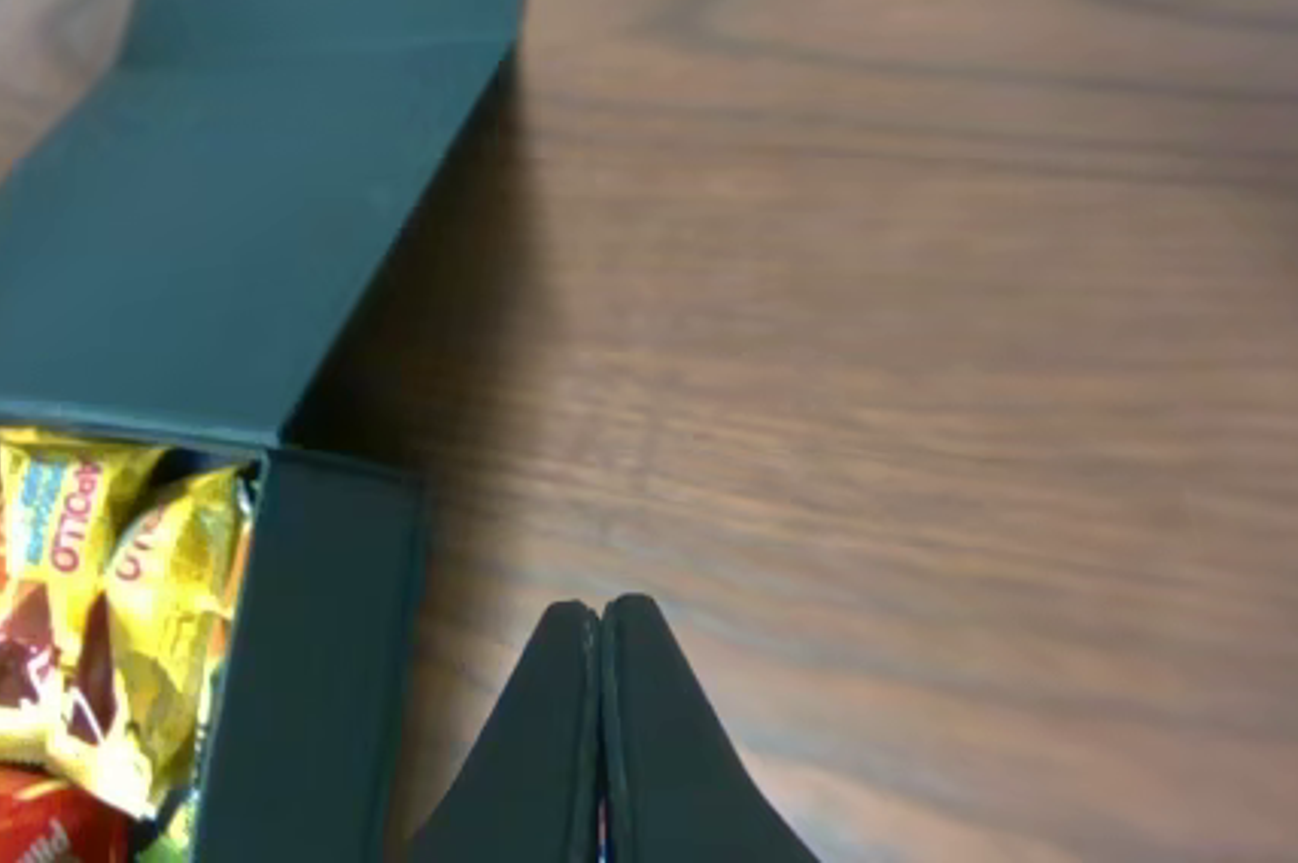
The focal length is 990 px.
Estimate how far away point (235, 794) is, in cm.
24.0
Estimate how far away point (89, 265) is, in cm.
32.8
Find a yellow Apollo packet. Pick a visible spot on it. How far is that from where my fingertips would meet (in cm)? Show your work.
Where the fingertips would meet: at (584, 673), depth: about 9.5 cm
Yellow Apollo packet: at (120, 736), depth: about 29.7 cm
Forward = object depth - fingertip depth = 29.7 - 9.5 = 20.2 cm
Right of the fingertips: about -14.1 cm
Down from the fingertips: about 9.4 cm
Total distance = sqrt(forward^2 + right^2 + down^2) = sqrt(20.2^2 + (-14.1)^2 + 9.4^2) = 26.4 cm
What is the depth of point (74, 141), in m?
0.392
